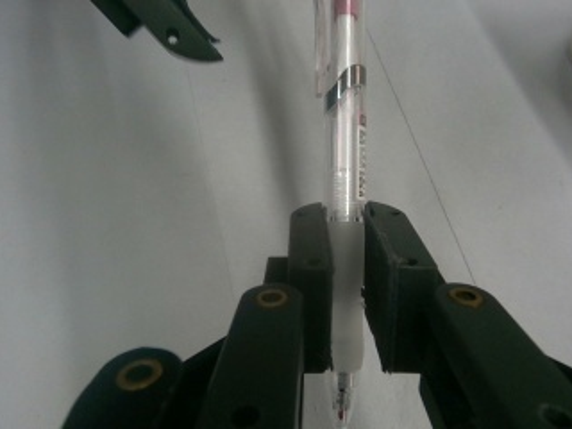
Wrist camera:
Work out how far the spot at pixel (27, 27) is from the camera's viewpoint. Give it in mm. 206 millimeters
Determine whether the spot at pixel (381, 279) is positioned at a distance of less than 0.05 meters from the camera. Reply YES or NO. NO
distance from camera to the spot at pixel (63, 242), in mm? 165 millimeters
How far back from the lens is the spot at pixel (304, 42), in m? 0.19 meters
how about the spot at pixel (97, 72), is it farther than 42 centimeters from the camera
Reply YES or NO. NO
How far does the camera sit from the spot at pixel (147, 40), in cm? 20 centimeters
